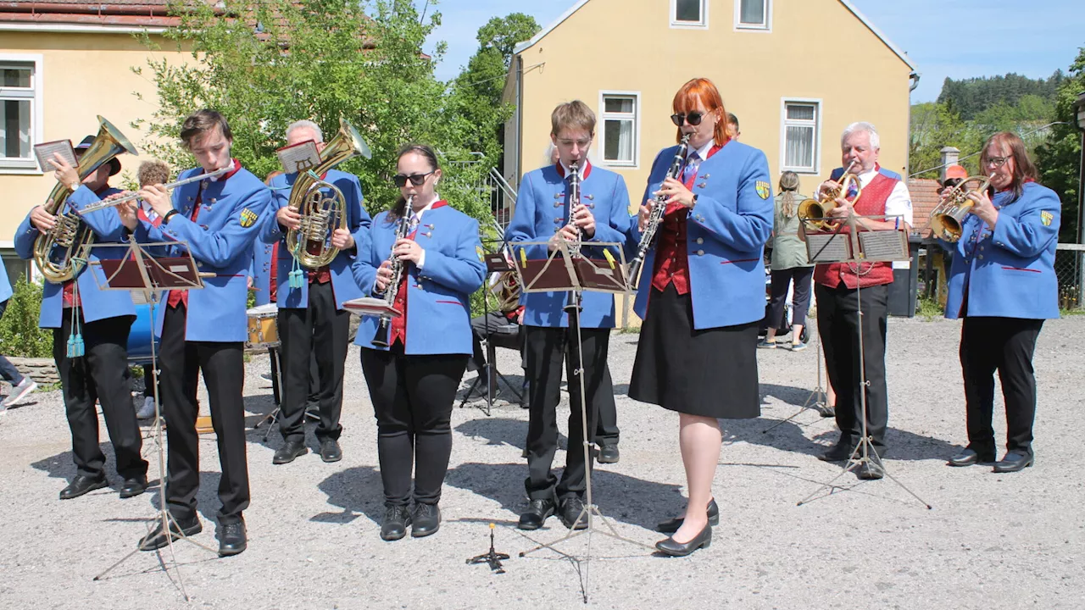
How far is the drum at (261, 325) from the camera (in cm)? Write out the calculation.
Endpoints: (264, 304), (264, 348)
Actual size ≈ 32.5 cm
Size in the image = 348 − 304 = 44 px
Focal length ≈ 950 px
Depth = focal length × actual size ÷ size in the image = 950 × 32.5 ÷ 44 = 701.7 cm
